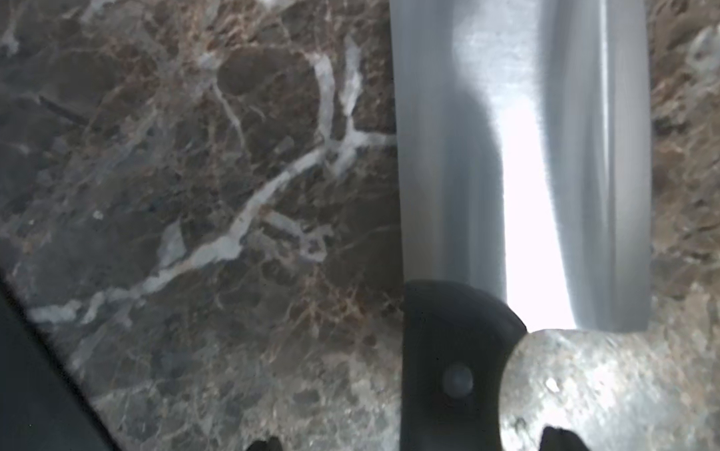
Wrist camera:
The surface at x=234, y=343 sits 14.4 centimeters from the camera.
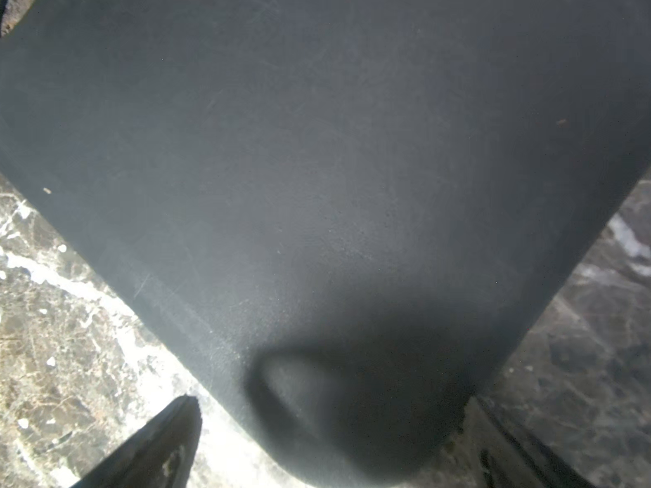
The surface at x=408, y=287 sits 9.6 centimeters from the camera.
